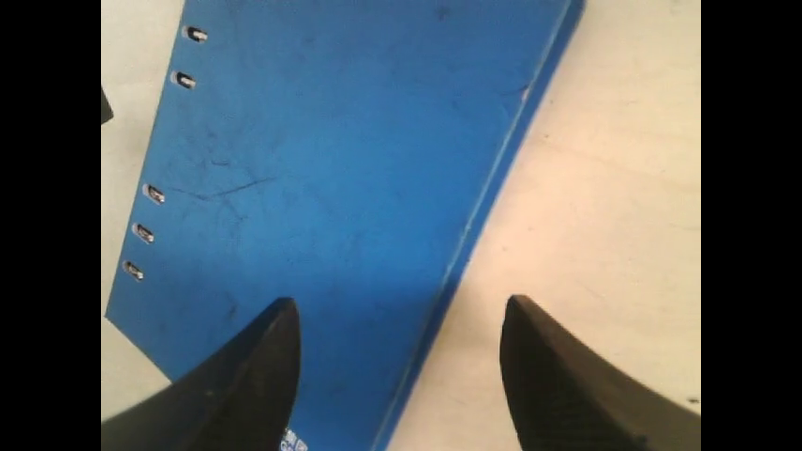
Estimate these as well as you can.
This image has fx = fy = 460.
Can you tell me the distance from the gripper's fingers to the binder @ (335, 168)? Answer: Straight-line range from the fingertips to the binder @ (335, 168): 6.0 centimetres.
